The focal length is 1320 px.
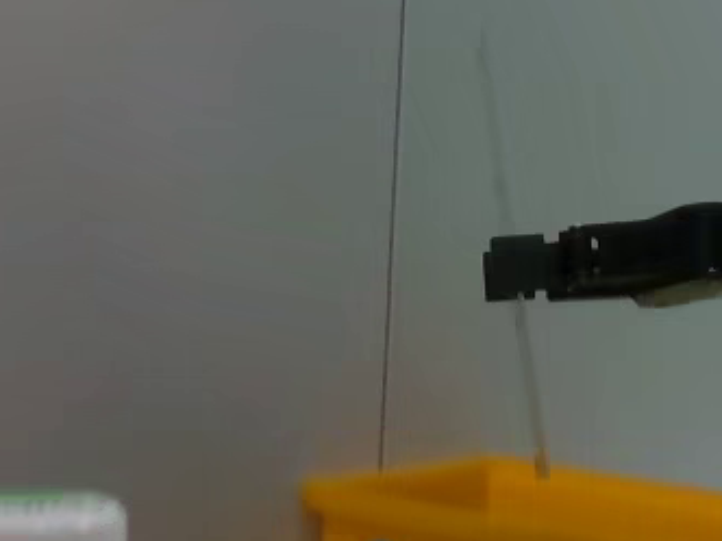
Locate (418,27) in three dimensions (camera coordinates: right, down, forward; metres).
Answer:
(0.028, -0.120, 0.646)

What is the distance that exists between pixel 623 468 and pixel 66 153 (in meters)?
0.44

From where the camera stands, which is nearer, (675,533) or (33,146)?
(33,146)

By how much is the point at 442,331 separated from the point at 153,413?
0.18 m

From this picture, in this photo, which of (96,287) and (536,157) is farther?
(536,157)

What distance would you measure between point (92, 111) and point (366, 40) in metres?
0.16

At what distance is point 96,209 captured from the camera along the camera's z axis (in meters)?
0.51

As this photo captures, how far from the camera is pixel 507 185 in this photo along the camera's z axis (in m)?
0.71

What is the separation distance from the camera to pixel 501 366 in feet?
2.33

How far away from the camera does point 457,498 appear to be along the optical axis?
671 mm

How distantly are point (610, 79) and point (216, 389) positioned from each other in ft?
1.12

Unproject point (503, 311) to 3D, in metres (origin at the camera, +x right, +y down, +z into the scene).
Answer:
(0.076, 0.022, 0.708)

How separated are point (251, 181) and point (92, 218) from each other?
0.08 metres

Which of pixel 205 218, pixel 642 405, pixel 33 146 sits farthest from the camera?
pixel 642 405

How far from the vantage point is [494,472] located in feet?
2.26

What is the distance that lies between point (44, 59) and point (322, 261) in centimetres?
16.5

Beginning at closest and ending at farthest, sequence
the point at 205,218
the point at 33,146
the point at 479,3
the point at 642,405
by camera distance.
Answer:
1. the point at 33,146
2. the point at 205,218
3. the point at 479,3
4. the point at 642,405

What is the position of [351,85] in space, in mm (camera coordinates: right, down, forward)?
(-5, -86, 612)

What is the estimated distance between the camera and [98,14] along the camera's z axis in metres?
0.51

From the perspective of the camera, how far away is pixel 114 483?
525mm

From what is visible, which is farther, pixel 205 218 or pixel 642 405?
pixel 642 405

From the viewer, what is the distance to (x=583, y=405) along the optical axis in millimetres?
772

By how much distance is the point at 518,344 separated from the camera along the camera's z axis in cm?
72.0
